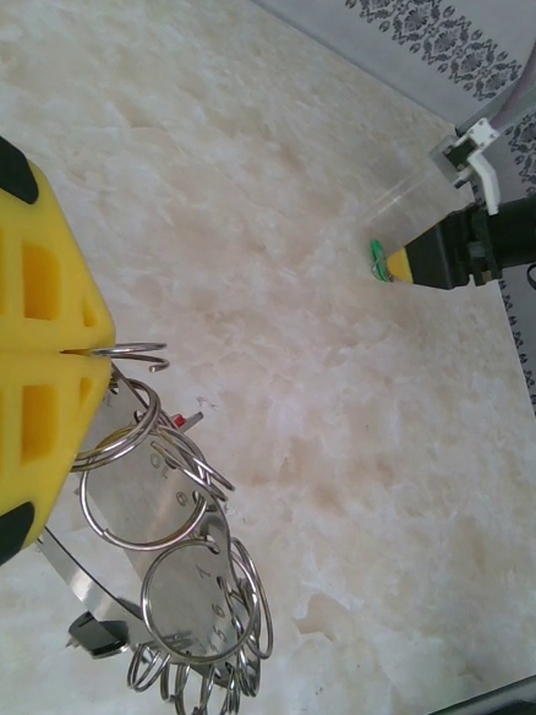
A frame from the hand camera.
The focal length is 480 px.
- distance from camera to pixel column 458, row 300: 57 cm
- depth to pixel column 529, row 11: 63 cm
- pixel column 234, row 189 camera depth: 42 cm
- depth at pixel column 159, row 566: 12 cm
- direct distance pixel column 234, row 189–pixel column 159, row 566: 36 cm
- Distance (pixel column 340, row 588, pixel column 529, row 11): 74 cm
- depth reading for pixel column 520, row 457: 53 cm
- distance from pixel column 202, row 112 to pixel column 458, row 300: 35 cm
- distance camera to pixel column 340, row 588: 34 cm
